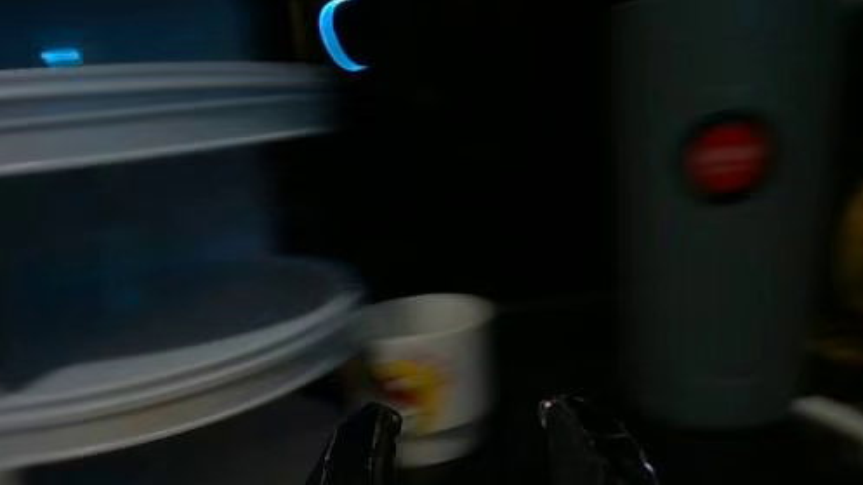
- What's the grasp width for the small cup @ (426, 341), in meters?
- 0.067 m
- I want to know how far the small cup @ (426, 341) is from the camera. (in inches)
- 15.2 in
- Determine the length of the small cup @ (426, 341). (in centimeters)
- 10.9 cm
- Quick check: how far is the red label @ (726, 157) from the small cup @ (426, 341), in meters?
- 0.181 m
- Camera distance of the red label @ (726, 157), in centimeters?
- 36.0 cm
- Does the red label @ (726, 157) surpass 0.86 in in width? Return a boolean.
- true
